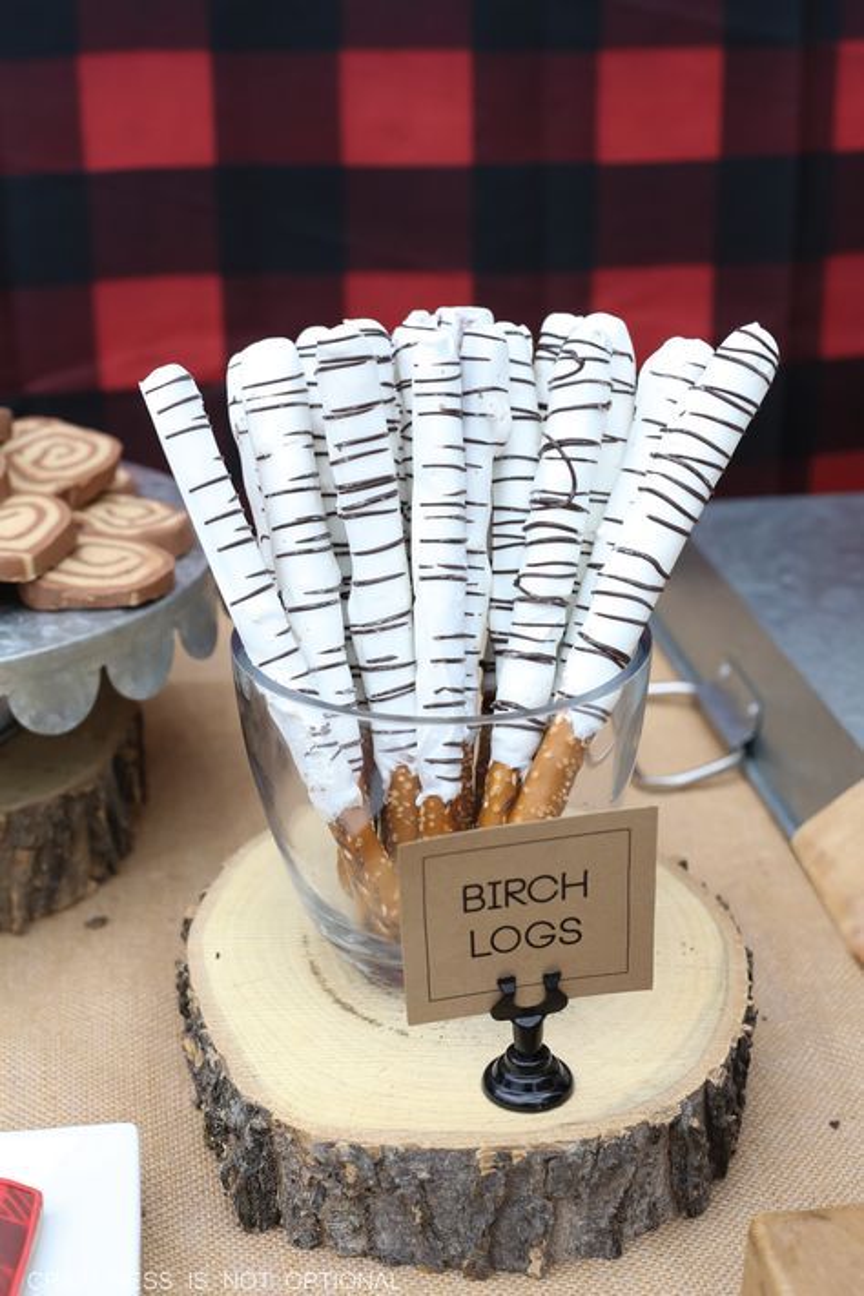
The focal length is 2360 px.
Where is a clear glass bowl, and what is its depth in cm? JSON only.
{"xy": [316, 832], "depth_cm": 101.3}
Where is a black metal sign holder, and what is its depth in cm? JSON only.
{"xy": [527, 1052], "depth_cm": 96.2}
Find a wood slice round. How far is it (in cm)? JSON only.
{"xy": [425, 1110], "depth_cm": 96.1}
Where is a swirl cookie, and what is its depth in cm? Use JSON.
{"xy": [102, 576], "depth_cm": 118.4}
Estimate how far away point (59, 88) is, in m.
1.580
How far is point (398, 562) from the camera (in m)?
0.995
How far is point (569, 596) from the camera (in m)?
1.011
